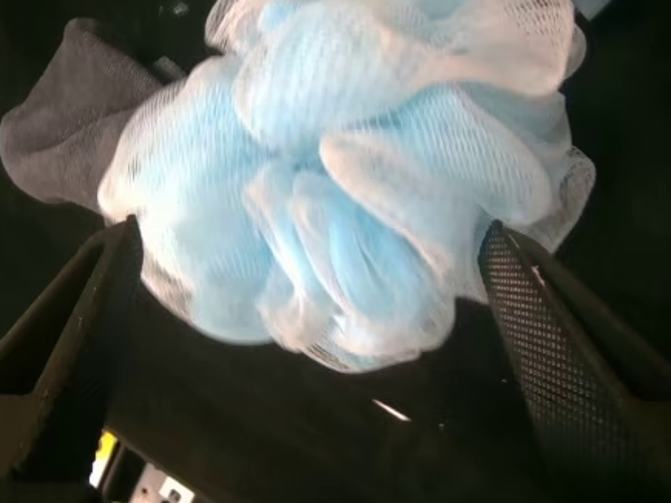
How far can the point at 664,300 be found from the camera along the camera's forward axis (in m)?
0.20

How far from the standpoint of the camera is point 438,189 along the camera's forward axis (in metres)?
0.11

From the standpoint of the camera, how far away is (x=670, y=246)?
19.3 cm

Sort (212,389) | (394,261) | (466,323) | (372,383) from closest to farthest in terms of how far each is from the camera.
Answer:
(394,261)
(466,323)
(372,383)
(212,389)

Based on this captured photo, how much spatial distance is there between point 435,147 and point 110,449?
0.49 meters

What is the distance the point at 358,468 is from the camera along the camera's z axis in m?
0.30

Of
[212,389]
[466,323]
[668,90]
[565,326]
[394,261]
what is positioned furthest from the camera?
[212,389]

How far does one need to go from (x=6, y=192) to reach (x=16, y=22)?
12.0 centimetres

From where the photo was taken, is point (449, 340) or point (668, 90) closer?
point (668, 90)

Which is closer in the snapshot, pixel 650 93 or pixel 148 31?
pixel 650 93

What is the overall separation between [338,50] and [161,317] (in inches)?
10.31

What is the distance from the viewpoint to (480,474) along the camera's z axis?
10.58 inches

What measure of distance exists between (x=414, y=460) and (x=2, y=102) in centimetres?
34.0

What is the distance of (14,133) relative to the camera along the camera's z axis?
0.747 ft

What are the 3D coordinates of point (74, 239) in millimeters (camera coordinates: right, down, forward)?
(-180, -8, 327)

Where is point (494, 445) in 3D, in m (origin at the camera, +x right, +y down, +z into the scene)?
(0.078, 0.097, 0.258)

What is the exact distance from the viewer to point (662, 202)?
0.19 m

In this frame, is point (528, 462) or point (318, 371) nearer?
point (528, 462)

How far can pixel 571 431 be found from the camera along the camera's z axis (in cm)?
9.1

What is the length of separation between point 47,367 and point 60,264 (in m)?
0.31

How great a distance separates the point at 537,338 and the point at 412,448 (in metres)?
0.20

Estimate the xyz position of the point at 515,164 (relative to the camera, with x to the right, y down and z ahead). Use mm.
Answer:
(37, -18, 111)

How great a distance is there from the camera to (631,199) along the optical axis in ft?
0.63
